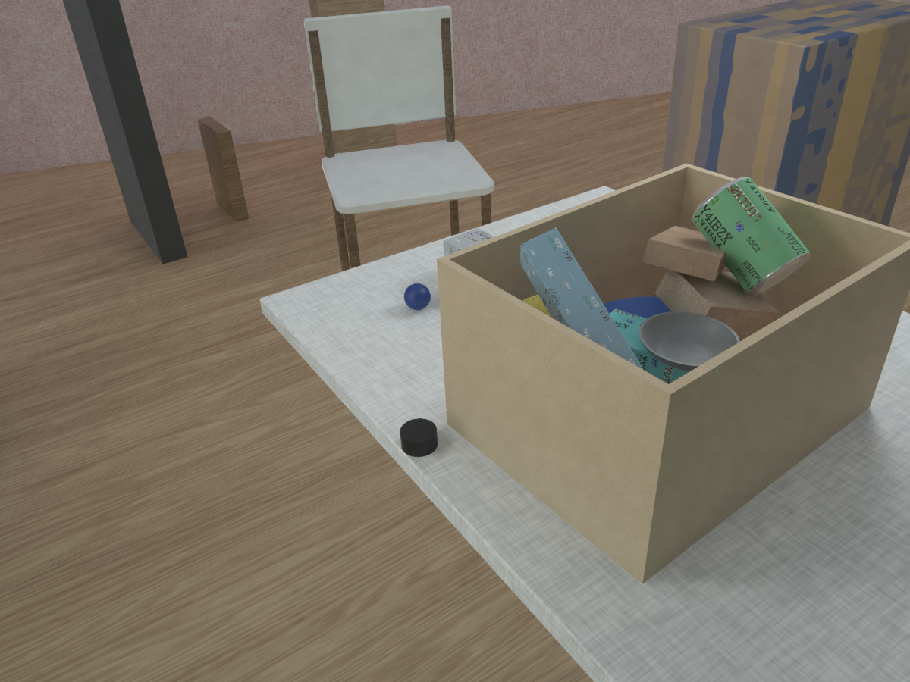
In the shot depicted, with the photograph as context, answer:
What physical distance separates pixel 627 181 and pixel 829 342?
2.609 m

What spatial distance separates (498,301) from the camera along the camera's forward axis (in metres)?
0.705

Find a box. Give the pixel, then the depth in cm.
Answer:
(685, 253), 77.2 cm

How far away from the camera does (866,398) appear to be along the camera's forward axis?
0.859 meters

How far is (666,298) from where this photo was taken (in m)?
0.816

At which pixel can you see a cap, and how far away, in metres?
(418, 437), 0.837 metres

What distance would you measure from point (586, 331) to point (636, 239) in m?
0.303

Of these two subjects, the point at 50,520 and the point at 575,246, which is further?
the point at 50,520

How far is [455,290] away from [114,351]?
1.815 m

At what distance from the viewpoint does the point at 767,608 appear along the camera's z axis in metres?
0.659

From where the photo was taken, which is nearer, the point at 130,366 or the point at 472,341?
the point at 472,341

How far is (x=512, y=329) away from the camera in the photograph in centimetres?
70.4

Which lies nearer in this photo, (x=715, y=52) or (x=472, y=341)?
(x=472, y=341)

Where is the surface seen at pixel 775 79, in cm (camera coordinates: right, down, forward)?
(74.9, -61.1, 174.4)

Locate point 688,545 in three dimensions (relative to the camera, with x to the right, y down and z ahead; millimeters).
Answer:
(224, 197, 715)

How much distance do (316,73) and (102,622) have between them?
59.20 inches

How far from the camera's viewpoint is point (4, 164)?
3.605 m

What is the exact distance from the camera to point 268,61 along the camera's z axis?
12.017 feet

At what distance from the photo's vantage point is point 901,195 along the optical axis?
296.1cm
